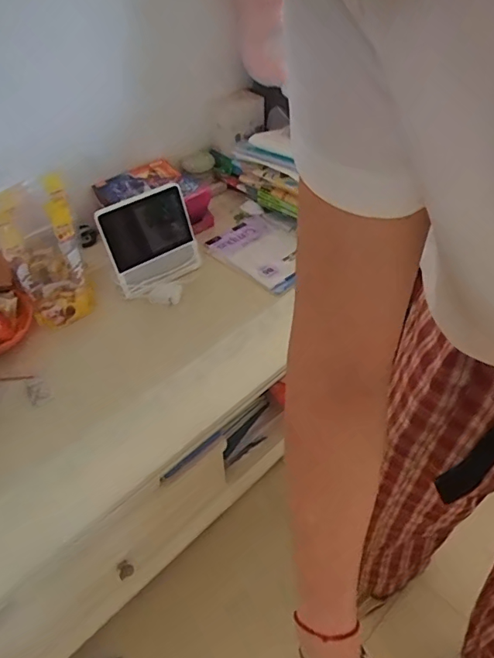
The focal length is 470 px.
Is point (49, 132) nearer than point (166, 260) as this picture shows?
Yes

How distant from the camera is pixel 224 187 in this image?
4.536ft

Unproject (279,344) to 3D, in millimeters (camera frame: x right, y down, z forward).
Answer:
(67, 31, 969)

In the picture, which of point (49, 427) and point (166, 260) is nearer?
point (49, 427)

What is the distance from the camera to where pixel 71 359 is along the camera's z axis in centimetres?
94.4

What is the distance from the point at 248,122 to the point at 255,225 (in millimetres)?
369

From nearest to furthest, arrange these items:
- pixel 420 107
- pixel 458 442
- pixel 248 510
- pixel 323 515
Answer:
pixel 420 107 < pixel 323 515 < pixel 458 442 < pixel 248 510

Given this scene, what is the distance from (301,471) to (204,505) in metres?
0.787

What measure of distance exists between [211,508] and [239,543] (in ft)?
0.487

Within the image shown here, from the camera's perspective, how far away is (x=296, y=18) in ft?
0.670

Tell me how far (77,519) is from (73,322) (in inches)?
17.31

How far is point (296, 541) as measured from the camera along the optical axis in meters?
0.326

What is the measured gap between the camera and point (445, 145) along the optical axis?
0.626ft

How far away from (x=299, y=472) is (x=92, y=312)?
2.669ft

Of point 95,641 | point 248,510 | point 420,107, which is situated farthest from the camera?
point 248,510

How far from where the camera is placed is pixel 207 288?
1.088 meters

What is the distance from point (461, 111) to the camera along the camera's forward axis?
183mm

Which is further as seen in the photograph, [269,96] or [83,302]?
[269,96]

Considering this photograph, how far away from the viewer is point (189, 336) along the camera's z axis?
38.96 inches

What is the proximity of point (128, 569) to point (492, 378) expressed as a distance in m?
0.784

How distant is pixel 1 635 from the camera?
29.61 inches

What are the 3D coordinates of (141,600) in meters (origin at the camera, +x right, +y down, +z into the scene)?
(-0.230, 0.590, 1.012)

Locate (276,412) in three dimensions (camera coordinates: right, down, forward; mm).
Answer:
(76, 220, 1220)
